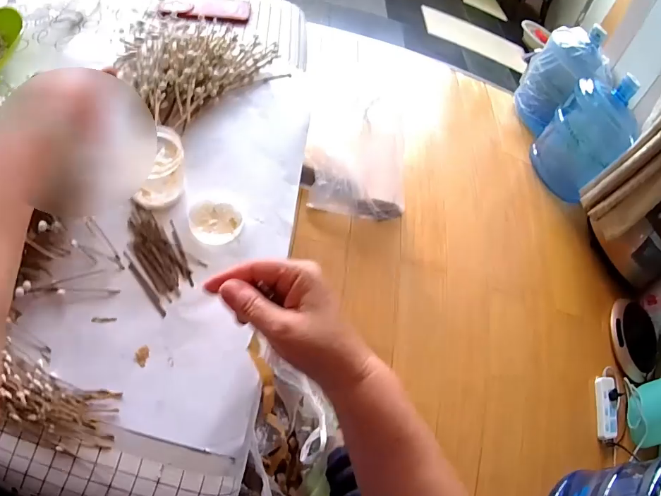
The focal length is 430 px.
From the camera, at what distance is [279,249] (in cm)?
49.3

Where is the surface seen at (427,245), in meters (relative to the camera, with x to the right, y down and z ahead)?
(0.245, -0.011, 1.067)

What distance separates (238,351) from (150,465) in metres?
0.143

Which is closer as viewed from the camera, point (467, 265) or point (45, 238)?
point (45, 238)

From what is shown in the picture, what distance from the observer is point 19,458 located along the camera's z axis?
29.6 centimetres

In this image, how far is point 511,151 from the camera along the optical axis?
1.391 meters

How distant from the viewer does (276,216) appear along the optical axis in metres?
0.509

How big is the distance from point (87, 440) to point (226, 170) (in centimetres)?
35.1

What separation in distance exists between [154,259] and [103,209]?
3.29 inches

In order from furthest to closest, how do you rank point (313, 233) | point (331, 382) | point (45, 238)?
point (313, 233) → point (45, 238) → point (331, 382)

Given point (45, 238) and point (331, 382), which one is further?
point (45, 238)

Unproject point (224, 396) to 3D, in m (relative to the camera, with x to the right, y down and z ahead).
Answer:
(-0.099, 0.144, 0.393)

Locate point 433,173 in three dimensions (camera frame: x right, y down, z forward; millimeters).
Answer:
(296, -207, 1182)

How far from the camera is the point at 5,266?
0.236m

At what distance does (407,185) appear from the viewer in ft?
3.621

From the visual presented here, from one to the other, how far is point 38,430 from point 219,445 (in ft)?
0.590

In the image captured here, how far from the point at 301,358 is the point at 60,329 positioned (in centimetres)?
26.6

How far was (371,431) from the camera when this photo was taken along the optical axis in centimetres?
28.7

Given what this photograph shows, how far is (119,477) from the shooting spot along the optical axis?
323 mm

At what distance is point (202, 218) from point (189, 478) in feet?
0.927

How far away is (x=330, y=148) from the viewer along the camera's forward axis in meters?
1.032

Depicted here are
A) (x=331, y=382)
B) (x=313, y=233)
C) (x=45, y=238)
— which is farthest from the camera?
(x=313, y=233)

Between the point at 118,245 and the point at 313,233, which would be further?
the point at 313,233
